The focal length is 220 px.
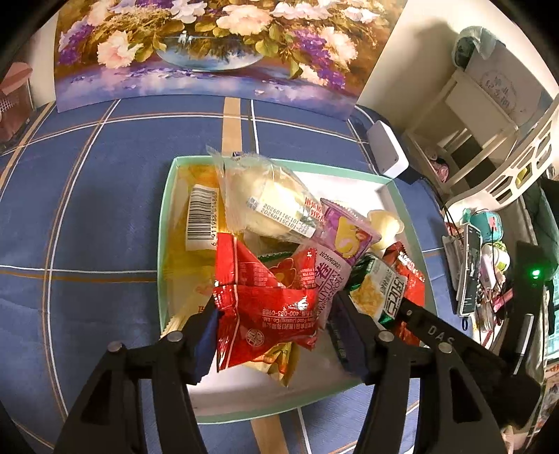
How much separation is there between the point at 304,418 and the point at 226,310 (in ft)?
0.49

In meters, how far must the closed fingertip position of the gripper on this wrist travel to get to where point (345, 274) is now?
0.06

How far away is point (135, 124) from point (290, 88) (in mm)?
253

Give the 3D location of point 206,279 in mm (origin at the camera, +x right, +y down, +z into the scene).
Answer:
(-54, 30, 152)

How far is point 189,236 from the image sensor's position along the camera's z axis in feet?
0.47

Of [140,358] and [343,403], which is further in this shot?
[343,403]

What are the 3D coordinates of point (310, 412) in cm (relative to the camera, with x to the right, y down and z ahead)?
(3.0, 15.9, 14.9)

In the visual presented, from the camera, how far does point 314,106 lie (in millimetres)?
332

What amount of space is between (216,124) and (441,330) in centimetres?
32.5

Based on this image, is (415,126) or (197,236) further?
(415,126)

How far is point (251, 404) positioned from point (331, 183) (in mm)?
257

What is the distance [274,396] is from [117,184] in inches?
10.25

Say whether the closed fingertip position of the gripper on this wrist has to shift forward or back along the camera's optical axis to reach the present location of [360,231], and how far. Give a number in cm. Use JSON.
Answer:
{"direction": "forward", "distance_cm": 4.0}

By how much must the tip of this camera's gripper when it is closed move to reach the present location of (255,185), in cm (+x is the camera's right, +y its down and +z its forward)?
(-1.4, -6.9, 0.2)

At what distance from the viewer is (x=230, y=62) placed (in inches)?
9.43

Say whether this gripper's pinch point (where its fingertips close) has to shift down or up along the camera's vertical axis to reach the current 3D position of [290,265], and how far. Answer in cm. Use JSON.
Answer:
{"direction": "up", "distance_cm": 2.1}

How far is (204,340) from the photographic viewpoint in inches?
2.97

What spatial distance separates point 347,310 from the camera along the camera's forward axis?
0.305 ft

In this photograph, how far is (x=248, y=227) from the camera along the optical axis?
0.461ft

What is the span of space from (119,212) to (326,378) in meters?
0.26

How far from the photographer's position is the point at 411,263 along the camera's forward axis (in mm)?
214

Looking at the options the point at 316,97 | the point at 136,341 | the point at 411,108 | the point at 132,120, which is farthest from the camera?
the point at 411,108

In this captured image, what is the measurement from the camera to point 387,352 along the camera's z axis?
6.4 cm

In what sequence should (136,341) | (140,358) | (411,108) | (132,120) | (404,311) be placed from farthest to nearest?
(411,108)
(132,120)
(404,311)
(136,341)
(140,358)

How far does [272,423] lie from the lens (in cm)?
13.7

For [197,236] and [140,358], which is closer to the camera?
[140,358]

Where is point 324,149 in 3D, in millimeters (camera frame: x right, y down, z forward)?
(68, -135, 297)
